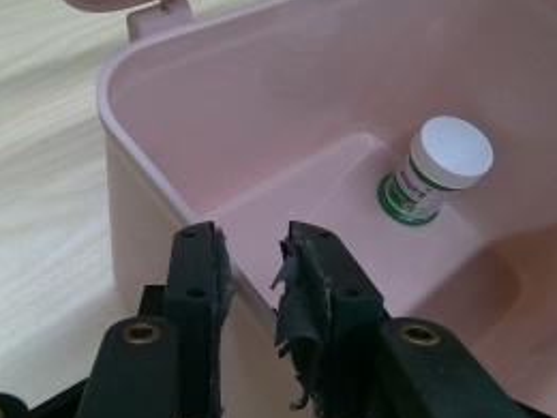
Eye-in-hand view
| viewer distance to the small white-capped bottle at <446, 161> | 23.8 centimetres. |
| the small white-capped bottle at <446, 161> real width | 3.3 centimetres. |
